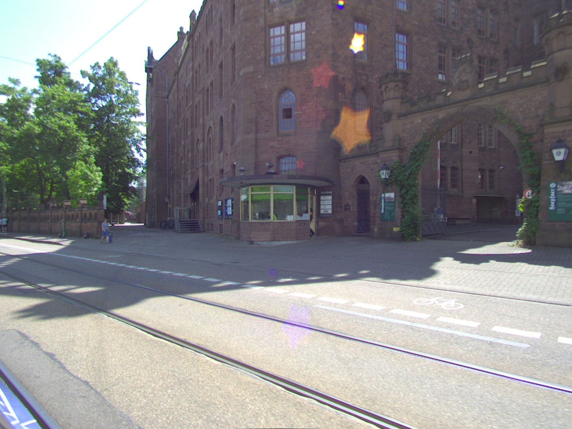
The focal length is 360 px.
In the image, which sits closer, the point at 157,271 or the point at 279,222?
the point at 157,271

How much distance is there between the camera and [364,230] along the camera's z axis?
19.4 meters

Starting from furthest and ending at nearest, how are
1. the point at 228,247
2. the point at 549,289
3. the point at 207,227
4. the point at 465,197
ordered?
1. the point at 207,227
2. the point at 465,197
3. the point at 228,247
4. the point at 549,289

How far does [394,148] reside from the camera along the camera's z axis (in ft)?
53.3

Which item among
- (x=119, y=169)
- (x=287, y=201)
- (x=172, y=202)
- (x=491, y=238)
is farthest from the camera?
(x=172, y=202)

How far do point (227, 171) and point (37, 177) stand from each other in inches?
1131

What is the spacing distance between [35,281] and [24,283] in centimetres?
24

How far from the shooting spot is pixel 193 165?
35.9 meters

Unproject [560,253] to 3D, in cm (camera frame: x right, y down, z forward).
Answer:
(803, 110, 1050)

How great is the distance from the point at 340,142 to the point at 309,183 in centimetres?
355

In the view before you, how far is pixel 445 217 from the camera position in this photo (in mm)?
17487

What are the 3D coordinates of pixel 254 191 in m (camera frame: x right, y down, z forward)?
(-1.52, -1.09, 17.12)

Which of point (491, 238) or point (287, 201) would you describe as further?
point (287, 201)

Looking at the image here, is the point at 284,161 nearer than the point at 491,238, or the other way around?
the point at 491,238

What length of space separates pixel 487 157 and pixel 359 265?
64.6ft

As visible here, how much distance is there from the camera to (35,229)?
34.7 metres

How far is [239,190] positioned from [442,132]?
11.1 m

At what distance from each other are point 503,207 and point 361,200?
516 inches

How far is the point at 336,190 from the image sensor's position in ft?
62.2

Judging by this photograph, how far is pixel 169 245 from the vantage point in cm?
2080

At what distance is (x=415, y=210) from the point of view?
15.5m

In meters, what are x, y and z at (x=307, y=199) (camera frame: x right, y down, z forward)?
(1.11, -0.75, 17.89)

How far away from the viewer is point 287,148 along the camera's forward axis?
18.7m
